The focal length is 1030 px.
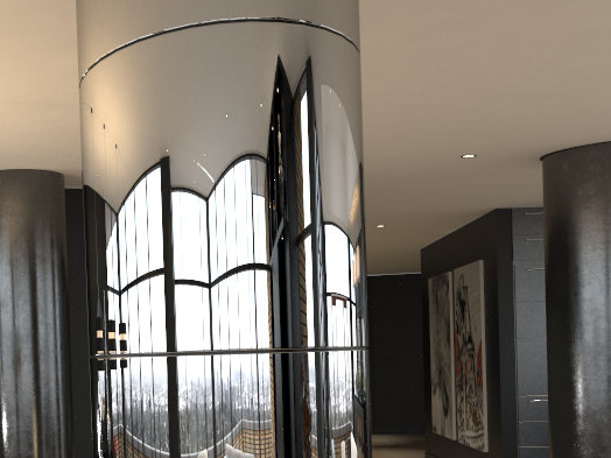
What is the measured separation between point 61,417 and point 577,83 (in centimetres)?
382

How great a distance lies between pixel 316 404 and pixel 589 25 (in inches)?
114

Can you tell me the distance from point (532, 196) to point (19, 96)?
5.27m

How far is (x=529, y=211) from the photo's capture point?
9723mm

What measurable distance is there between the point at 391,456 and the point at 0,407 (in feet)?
26.8

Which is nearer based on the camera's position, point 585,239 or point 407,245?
point 585,239

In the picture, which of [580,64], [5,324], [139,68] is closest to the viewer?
[139,68]

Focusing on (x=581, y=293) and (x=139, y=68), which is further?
(x=581, y=293)

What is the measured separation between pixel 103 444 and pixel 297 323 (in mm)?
525

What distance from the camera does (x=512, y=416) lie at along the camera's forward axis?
950 cm

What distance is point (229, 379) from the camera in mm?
1837

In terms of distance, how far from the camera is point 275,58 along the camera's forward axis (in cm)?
191

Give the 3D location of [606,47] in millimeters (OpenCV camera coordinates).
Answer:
(1277, -758, 4647)

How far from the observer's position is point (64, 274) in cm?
691

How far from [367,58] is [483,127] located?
1715 millimetres

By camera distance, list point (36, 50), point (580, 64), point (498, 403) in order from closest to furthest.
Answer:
point (36, 50), point (580, 64), point (498, 403)

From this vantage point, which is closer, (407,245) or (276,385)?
(276,385)

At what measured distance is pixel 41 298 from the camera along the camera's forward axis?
22.0 ft

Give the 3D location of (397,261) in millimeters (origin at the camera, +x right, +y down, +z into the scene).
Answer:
(1328, 489, 15215)

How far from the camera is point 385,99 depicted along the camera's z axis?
538 centimetres

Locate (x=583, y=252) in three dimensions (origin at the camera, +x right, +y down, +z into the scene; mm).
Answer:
(1779, 162, 6789)

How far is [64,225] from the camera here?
6987 millimetres

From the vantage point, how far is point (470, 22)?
4208 mm
